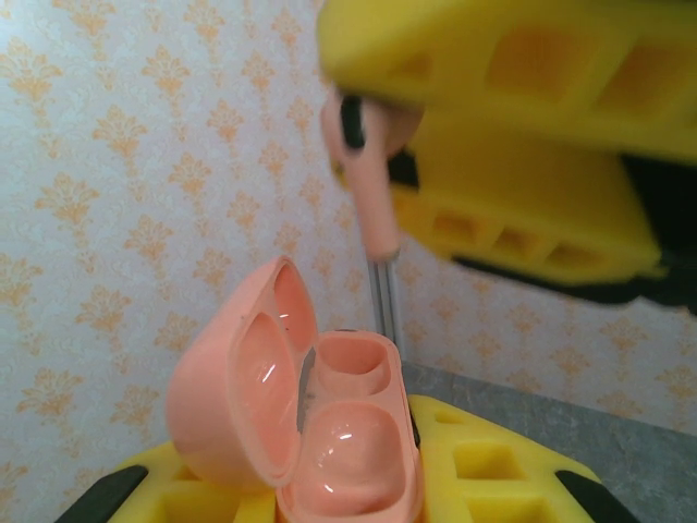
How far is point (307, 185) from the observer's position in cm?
70.0

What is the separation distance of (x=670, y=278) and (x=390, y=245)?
55 millimetres

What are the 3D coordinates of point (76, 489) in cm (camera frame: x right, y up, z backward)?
(-28.8, -24.6, -45.9)

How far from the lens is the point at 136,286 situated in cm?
49.6

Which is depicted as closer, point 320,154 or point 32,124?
point 32,124

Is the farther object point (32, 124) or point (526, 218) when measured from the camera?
point (32, 124)

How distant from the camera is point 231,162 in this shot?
22.99 inches

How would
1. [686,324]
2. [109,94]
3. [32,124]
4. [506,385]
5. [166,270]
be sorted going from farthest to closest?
[506,385] → [686,324] → [166,270] → [109,94] → [32,124]

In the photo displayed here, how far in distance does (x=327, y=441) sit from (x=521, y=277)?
54 millimetres

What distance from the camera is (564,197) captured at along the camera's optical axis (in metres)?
0.077

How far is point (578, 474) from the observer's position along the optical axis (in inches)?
2.37

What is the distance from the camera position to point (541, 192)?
0.253 feet

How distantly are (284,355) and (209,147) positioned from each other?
20.85 inches

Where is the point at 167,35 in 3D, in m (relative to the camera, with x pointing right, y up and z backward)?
(-0.207, 0.268, -0.500)

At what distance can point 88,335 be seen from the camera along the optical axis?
0.459m

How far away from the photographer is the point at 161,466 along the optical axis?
0.218 ft

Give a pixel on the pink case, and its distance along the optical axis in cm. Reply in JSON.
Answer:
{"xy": [316, 425], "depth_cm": 7.3}
